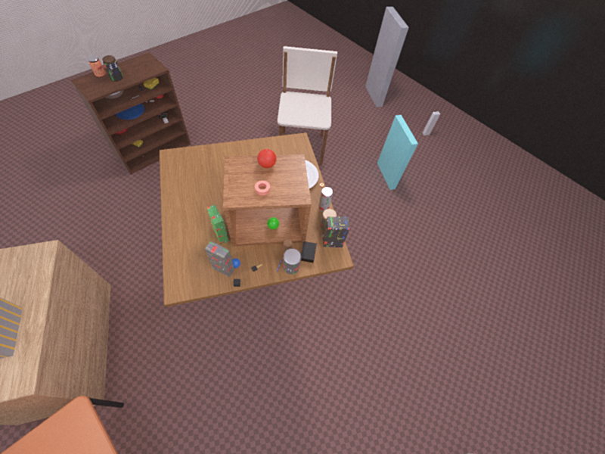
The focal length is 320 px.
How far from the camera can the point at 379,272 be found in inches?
97.49

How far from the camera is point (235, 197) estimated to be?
1231 mm

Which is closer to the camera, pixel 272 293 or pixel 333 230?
pixel 333 230

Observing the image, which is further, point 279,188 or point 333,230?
point 333,230

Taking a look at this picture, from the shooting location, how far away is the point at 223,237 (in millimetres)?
1418

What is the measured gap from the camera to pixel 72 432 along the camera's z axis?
1.448 m

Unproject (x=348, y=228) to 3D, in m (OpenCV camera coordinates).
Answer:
(0.192, 0.008, 1.354)

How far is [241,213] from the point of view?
153.1 cm

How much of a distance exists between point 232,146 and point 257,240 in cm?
62.3

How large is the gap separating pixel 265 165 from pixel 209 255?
0.419 m

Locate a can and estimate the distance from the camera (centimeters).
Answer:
(325, 199), 150.0 centimeters

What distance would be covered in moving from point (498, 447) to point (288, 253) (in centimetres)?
182.7

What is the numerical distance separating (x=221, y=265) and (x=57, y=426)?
1092 mm

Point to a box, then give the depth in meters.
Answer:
(218, 224), 1.321 meters

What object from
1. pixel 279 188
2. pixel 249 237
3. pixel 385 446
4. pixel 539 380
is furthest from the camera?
pixel 539 380

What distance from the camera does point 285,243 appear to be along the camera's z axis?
1409 millimetres

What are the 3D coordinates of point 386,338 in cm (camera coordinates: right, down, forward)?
(57.6, 76.8, 221.9)

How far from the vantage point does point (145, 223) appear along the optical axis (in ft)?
8.385

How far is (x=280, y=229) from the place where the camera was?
1.500 m
